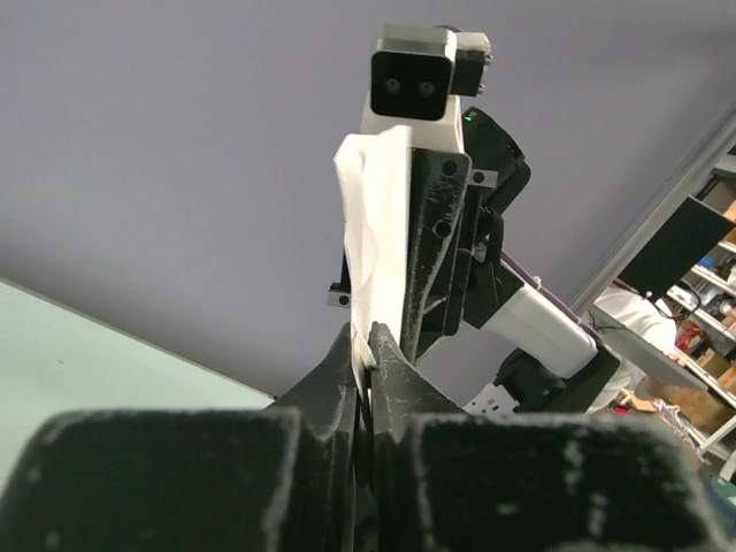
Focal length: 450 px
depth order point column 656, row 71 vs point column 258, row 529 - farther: Point column 656, row 71
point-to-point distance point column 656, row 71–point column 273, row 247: 26.0 inches
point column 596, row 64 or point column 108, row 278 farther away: Point column 108, row 278
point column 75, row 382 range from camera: 24.4 inches
